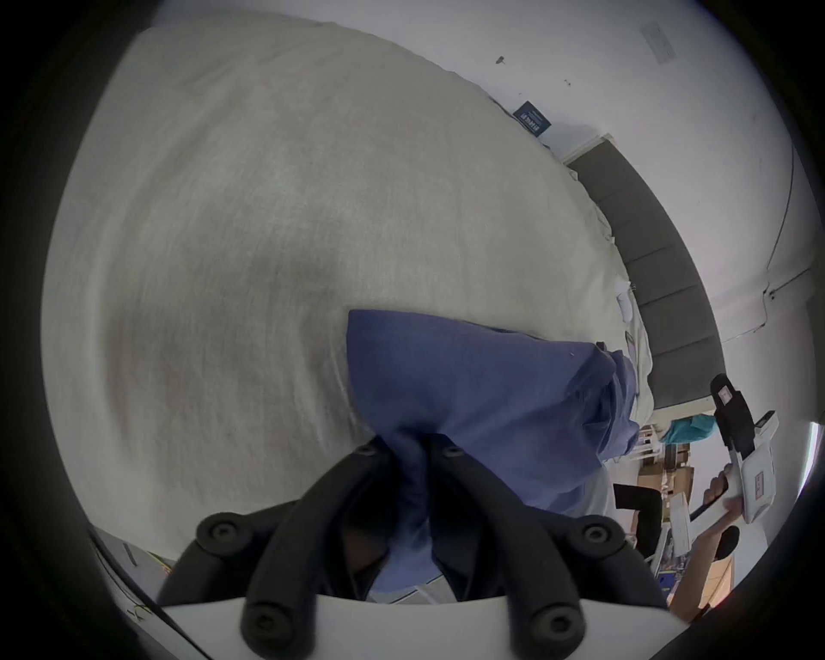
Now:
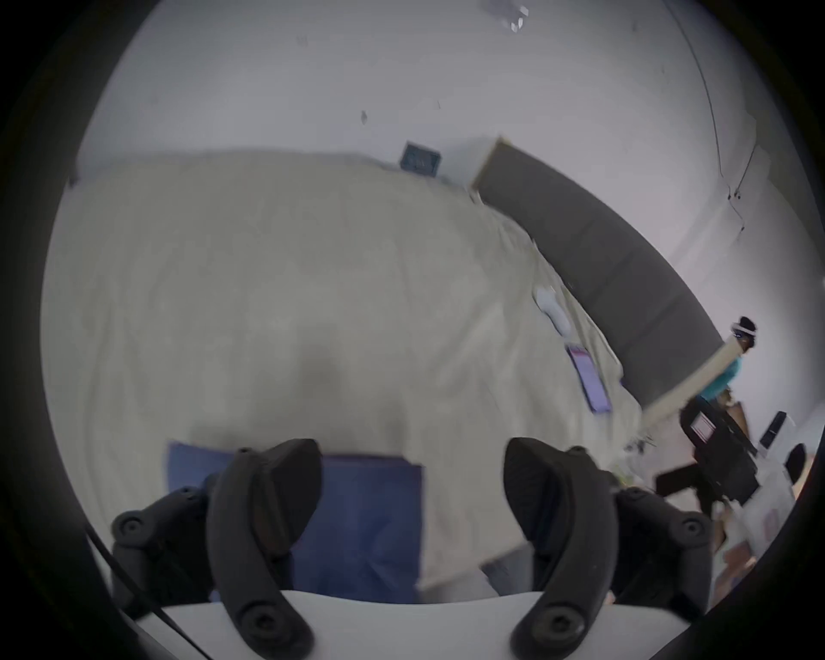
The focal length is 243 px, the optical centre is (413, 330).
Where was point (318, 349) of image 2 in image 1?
[523, 242]
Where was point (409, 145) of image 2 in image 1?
[528, 103]
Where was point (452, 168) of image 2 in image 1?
[553, 140]
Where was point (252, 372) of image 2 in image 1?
[482, 233]
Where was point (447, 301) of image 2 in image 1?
[577, 253]
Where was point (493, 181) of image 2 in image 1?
[590, 171]
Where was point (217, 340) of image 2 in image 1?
[440, 181]
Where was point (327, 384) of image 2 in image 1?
[534, 277]
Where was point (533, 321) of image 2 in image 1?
[612, 300]
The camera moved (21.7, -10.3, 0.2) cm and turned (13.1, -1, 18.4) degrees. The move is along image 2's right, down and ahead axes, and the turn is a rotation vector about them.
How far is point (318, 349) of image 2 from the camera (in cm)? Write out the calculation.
Match in image 1: (523, 242)
Lens distortion: too large to triangulate
Depth ≈ 27.3 cm
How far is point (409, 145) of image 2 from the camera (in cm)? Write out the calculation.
Match in image 1: (528, 103)
Lens distortion: too large to triangulate
Depth ≈ 87.0 cm
